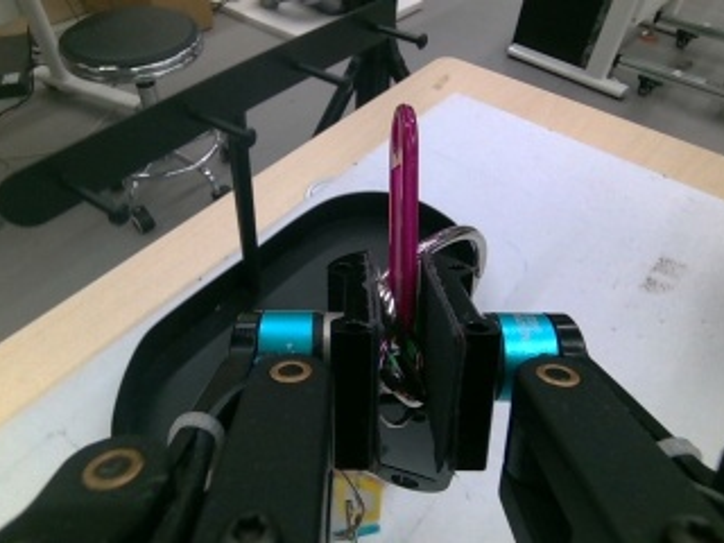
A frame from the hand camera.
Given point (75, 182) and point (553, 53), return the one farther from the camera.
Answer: Depth comparison of point (75, 182) and point (553, 53): the farther is point (553, 53).
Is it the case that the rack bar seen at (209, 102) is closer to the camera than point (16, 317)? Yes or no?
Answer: yes
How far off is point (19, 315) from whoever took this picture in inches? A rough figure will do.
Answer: Seen from the camera, point (19, 315) lies at a depth of 45 in.
